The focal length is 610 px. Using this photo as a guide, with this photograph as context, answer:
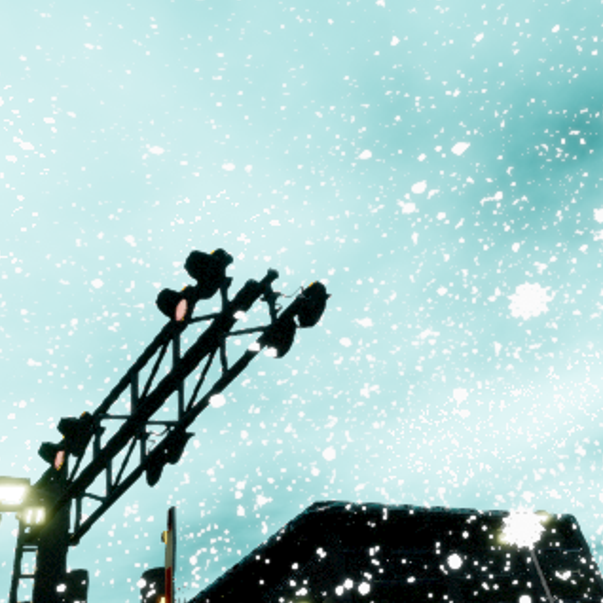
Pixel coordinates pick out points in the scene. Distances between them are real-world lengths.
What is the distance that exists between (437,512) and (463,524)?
7.79ft

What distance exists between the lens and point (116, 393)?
11.0m

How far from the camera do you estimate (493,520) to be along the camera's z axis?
37.2 m

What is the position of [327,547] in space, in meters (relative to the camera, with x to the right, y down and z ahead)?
(1.61, 12.24, 31.11)

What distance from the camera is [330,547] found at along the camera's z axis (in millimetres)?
31239

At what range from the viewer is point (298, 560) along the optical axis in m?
33.0

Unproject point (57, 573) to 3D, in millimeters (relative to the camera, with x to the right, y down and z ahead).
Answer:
(-4211, 4935, 12330)

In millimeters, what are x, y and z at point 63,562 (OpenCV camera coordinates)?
(-4367, 5024, 13066)

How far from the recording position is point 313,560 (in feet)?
105

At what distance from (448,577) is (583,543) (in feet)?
53.3

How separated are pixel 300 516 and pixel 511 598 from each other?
15.4m

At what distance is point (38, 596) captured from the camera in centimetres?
1200

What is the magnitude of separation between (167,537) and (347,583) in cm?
351

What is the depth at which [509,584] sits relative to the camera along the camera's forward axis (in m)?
36.9

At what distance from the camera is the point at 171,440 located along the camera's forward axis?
10.7m

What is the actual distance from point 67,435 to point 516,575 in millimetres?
35731

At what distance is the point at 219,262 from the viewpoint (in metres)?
8.14

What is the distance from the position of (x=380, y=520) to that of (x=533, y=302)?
3227cm
